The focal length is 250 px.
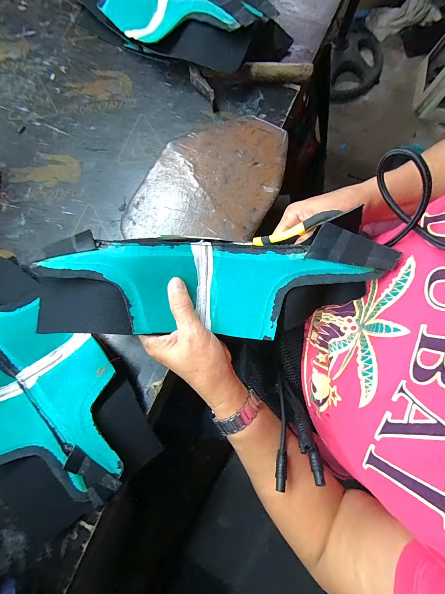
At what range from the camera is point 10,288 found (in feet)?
0.988

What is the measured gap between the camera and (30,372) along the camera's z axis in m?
0.295

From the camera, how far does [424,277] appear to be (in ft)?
0.606

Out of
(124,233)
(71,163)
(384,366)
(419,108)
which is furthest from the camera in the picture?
(419,108)

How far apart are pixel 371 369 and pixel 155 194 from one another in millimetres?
325

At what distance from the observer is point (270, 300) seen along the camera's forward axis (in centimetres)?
23.6

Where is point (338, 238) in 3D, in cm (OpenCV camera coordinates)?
(9.6, -4.9, 20.6)

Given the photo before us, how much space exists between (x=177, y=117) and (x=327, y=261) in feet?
1.132

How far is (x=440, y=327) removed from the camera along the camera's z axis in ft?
0.547

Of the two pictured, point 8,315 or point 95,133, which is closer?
point 8,315

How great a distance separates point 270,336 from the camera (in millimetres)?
235

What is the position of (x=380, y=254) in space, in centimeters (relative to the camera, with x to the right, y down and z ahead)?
(12.7, -3.4, 20.1)

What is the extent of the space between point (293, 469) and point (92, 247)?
29.4 cm

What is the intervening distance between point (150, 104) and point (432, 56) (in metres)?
1.532

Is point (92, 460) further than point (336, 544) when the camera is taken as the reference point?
Yes

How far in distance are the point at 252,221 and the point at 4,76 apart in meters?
0.482

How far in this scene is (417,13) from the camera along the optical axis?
1169 mm

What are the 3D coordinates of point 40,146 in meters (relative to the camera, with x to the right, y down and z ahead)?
(-0.281, -0.231, 0.385)

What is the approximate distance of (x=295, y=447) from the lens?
26.5 centimetres

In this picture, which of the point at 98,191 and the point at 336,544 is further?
the point at 98,191

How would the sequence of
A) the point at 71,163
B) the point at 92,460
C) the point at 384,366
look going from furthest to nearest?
the point at 71,163
the point at 92,460
the point at 384,366

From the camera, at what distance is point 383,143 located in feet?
3.666

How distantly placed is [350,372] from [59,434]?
1.000 ft
